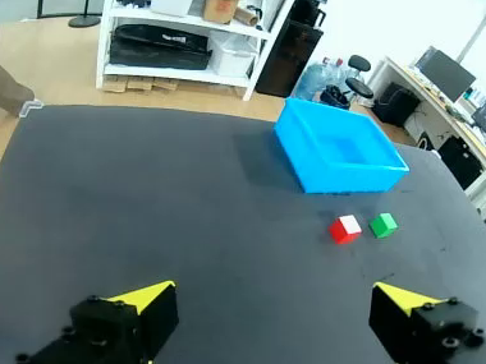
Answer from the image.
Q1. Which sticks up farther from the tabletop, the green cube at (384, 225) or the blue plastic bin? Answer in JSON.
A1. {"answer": "blue plastic bin"}

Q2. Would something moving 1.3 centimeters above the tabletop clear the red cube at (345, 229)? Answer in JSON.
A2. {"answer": false}

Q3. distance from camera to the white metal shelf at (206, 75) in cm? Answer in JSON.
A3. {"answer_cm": 169.1}

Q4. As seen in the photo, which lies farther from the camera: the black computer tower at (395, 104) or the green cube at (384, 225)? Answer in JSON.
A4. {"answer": "black computer tower"}

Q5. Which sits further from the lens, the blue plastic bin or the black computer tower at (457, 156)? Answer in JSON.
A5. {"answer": "black computer tower"}

